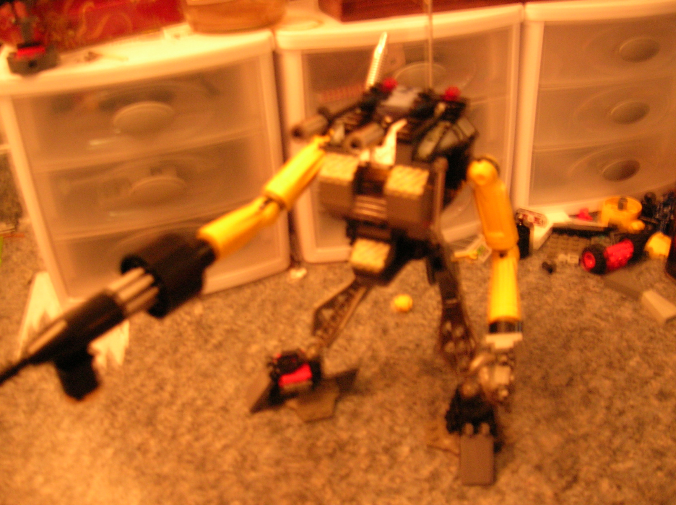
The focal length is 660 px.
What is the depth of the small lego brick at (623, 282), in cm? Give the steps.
Endpoints: (604, 275), (642, 292)
Real size ≈ 2.9 cm
Size in pixels = sqrt((642 - 604)^2 + (292 - 275)^2) = 42 px
Depth = focal length * real size / size in pixels = 660 * 2.9 / 42 = 45.6 cm
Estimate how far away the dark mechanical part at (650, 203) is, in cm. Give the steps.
Endpoints: (649, 191), (650, 219)
Real size ≈ 2.3 cm
Size in pixels = sqrt((650 - 649)^2 + (219 - 191)^2) = 28 px
Depth = focal length * real size / size in pixels = 660 * 2.3 / 28 = 54.2 cm
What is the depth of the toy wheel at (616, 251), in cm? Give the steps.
Endpoints: (580, 255), (653, 233)
Real size ≈ 5.5 cm
Size in pixels = sqrt((653 - 580)^2 + (255 - 233)^2) = 76 px
Depth = focal length * real size / size in pixels = 660 * 5.5 / 76 = 47.8 cm
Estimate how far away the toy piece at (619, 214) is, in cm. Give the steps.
Endpoints: (600, 221), (642, 221)
Real size ≈ 3.5 cm
Size in pixels = 642 - 600 = 42 px
Depth = focal length * real size / size in pixels = 660 * 3.5 / 42 = 55.0 cm
